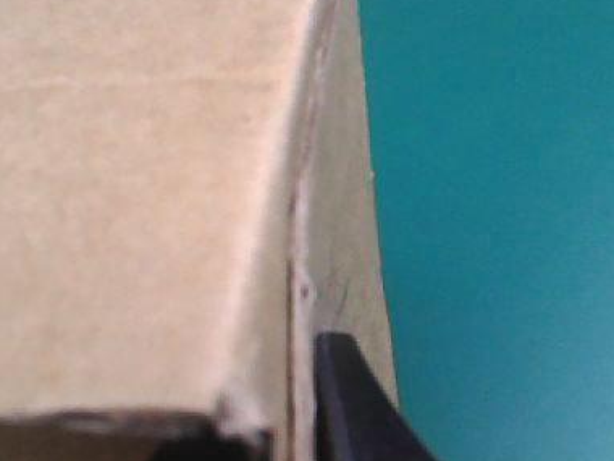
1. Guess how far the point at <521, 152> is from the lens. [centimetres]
about 30 centimetres
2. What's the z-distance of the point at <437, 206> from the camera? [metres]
about 0.30 metres
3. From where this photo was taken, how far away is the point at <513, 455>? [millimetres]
about 243 millimetres
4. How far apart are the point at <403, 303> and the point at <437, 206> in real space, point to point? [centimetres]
about 4 centimetres
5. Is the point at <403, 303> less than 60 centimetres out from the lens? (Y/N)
Y
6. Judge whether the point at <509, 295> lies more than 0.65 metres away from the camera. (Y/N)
N
